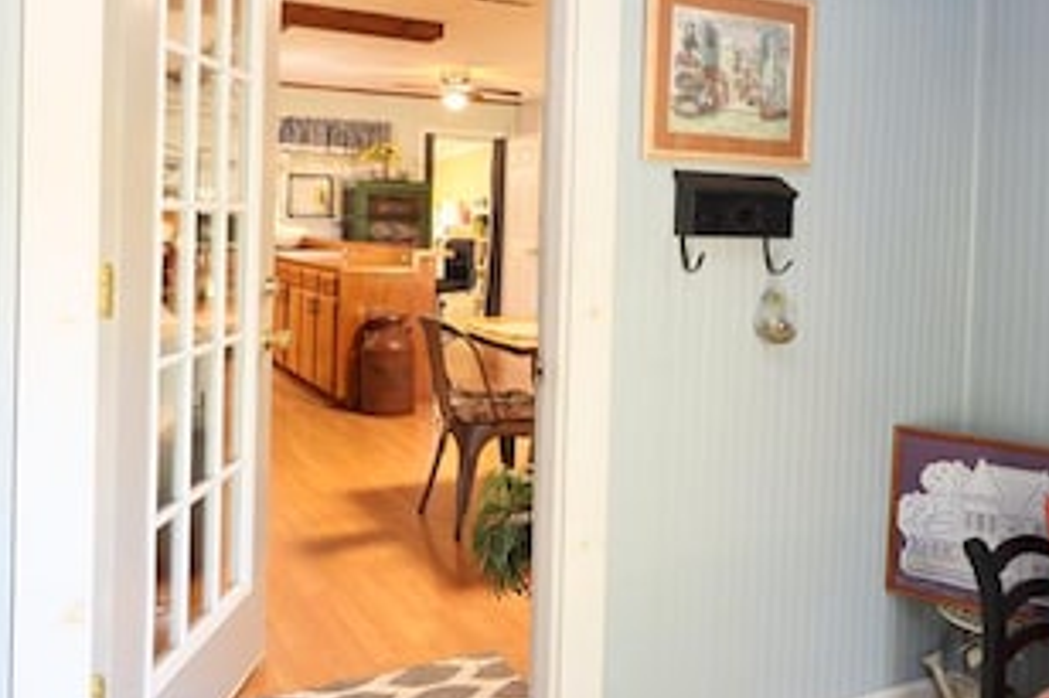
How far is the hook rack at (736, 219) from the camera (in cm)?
217.0
